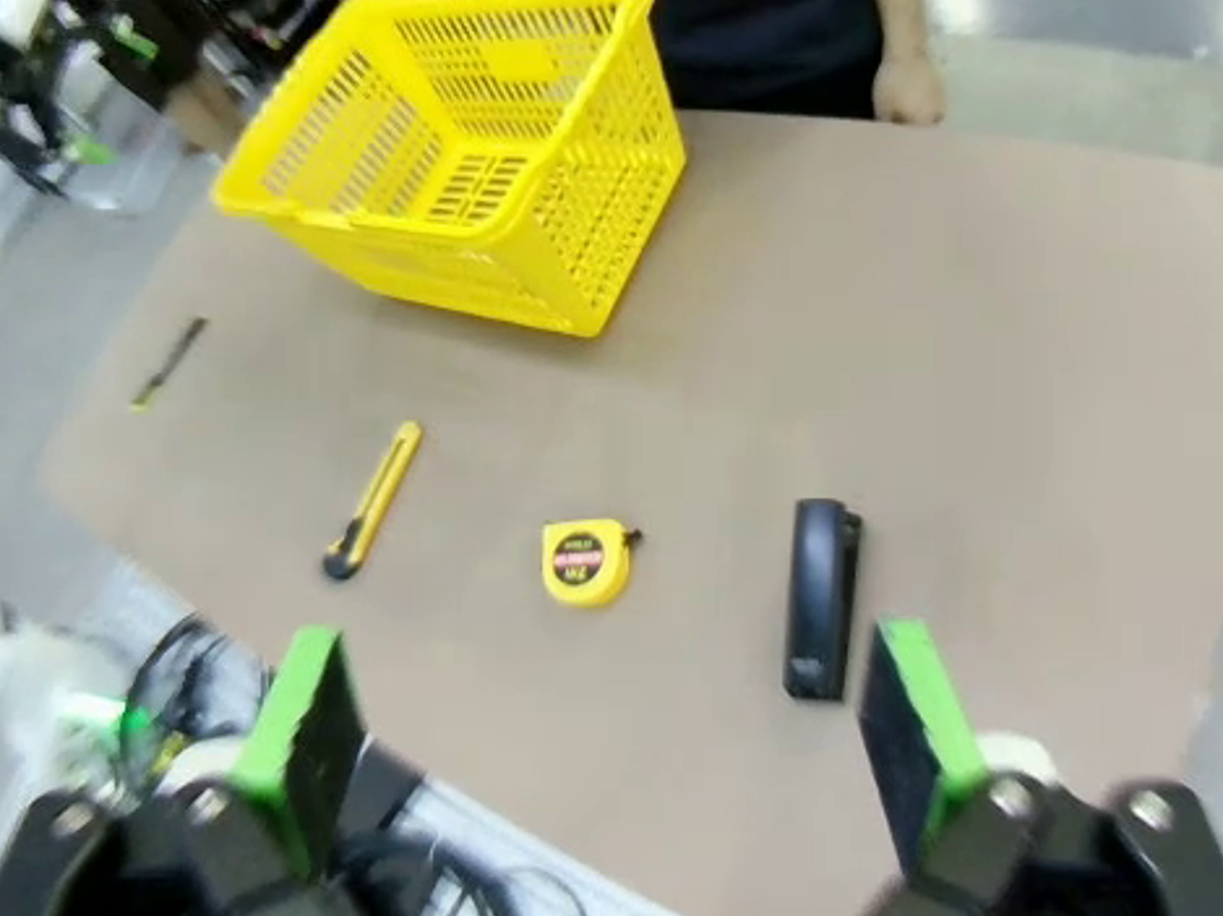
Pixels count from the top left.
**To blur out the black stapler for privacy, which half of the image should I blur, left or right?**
right

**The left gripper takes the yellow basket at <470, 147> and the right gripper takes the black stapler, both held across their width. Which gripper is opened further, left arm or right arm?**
left arm

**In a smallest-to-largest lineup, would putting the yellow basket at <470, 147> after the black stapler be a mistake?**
no

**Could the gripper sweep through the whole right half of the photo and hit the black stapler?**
yes

